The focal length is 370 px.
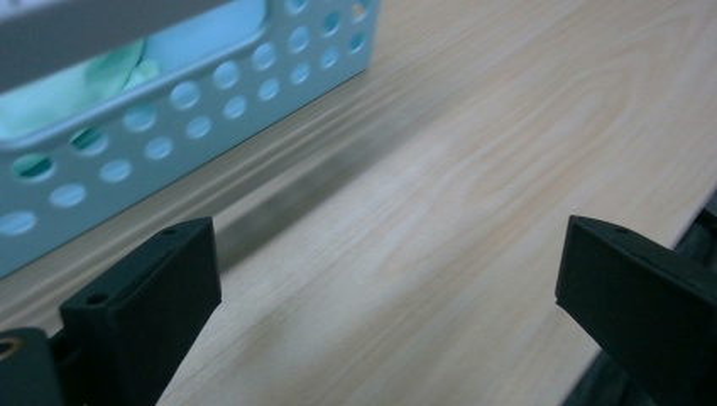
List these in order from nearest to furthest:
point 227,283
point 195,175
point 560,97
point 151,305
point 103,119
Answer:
1. point 151,305
2. point 103,119
3. point 227,283
4. point 195,175
5. point 560,97

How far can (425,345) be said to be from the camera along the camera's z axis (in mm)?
119

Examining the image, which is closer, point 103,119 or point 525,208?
point 103,119

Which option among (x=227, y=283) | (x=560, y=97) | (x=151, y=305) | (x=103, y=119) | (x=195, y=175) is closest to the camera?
(x=151, y=305)

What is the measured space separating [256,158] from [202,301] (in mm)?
80

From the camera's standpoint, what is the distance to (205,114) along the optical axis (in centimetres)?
12.7

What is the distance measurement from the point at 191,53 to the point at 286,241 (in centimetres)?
11.2

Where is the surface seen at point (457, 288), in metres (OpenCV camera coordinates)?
(0.035, 0.030, 0.129)

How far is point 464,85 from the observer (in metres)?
0.18

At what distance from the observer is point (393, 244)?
136 millimetres

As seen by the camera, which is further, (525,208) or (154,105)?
(525,208)

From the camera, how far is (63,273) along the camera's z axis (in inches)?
4.88

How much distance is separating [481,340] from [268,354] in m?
0.07

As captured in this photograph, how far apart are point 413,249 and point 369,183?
0.03 metres

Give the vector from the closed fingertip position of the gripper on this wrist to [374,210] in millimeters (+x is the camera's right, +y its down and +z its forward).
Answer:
(-3, -5, 29)

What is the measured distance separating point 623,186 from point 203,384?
177mm

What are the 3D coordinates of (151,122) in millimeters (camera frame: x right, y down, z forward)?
(-65, -25, 114)

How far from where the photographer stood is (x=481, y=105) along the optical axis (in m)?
0.17

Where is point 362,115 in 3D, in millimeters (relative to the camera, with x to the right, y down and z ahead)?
(2, -40, 166)

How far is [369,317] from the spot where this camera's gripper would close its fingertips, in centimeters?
3.2

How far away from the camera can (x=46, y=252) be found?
0.12 m

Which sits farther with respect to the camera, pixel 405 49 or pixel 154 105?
pixel 405 49

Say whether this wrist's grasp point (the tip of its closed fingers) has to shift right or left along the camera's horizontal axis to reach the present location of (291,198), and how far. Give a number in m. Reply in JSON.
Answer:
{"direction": "left", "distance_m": 0.036}

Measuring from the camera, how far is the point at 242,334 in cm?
11.8

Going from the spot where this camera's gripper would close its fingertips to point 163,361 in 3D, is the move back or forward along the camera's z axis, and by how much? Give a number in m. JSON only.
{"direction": "back", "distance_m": 0.044}

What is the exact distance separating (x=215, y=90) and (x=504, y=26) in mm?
167

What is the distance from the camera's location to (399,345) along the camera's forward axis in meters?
0.12
